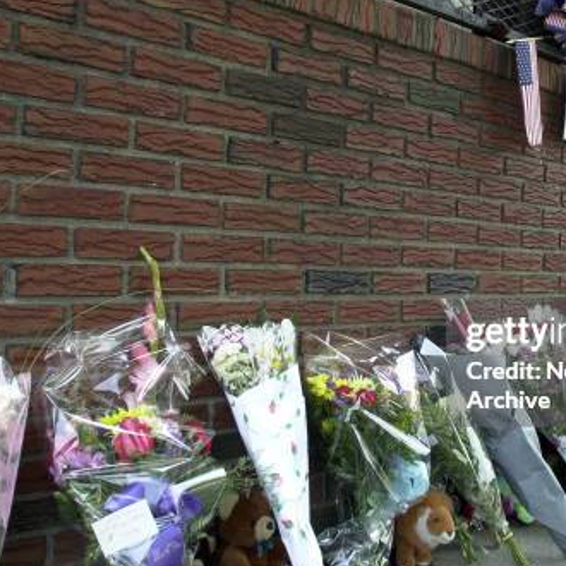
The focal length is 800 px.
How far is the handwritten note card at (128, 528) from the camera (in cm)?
190.7
